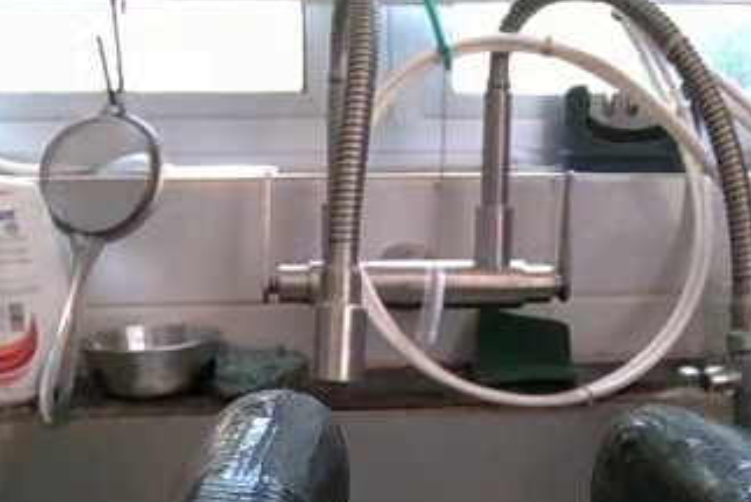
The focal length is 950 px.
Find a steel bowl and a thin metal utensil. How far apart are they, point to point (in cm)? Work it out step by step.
Steel bowl: pixel (138, 363), depth ≈ 55.1 cm
Thin metal utensil: pixel (103, 164), depth ≈ 57.1 cm
Gap across the image ≈ 12.2 cm
Depth gap = 57.1 - 55.1 = 2.0 cm
Total distance = √(gap across the image² + depth gap²) = √(12.2² + 2.0²) = 12.4 cm
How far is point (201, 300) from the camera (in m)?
0.61
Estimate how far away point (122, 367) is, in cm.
55.2
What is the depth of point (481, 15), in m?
0.60
